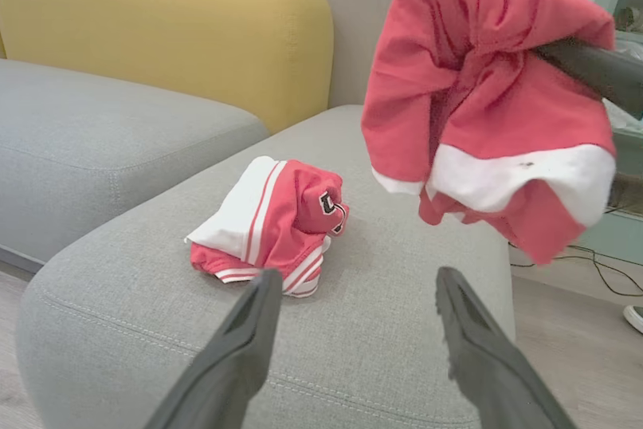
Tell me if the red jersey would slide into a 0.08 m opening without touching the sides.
no
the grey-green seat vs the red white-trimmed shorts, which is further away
the grey-green seat
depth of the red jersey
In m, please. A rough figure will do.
0.38 m
